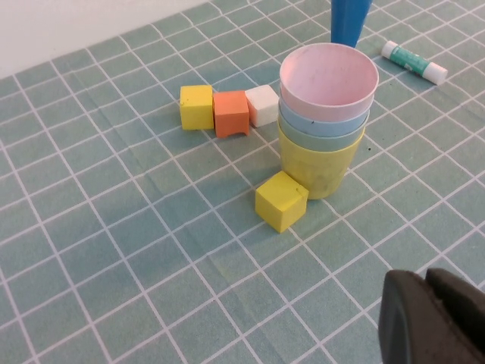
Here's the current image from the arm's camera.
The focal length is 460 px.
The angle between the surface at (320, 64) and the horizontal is 80 deg.
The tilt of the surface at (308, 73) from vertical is 13 deg.
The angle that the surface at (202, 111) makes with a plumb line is 1 deg.
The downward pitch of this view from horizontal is 50 deg.
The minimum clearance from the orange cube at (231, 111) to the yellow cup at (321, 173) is 84 millimeters.
